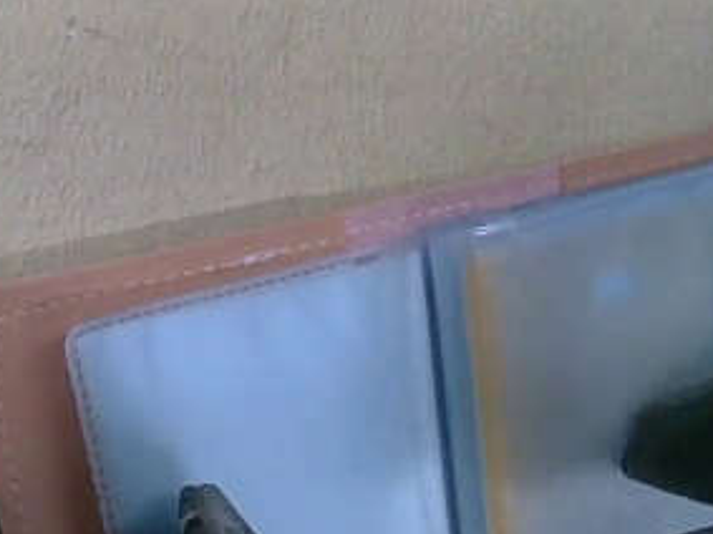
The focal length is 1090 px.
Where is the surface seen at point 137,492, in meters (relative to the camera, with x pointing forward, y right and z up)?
(0.151, -0.031, -0.032)

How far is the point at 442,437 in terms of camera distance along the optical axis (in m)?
0.177

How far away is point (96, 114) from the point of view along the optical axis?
147 mm

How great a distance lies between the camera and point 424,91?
17.4 cm

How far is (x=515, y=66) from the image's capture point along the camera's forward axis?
0.596ft

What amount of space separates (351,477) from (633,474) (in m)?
0.050

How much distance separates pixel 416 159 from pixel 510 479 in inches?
2.18

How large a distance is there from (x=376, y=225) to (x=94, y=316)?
0.154 feet

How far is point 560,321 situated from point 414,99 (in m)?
0.045

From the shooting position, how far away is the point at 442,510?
0.586 ft

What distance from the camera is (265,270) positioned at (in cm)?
16.0

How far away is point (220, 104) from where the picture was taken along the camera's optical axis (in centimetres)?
15.6

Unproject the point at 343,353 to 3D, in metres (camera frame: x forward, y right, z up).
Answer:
(0.166, -0.003, -0.013)

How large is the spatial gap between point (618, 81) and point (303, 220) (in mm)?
62

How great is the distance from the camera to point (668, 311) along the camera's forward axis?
20.1 centimetres

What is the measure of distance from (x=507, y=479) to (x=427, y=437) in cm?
1.9

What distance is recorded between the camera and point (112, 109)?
0.148m

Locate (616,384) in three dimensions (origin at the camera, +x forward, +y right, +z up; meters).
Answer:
(0.196, 0.043, -0.020)
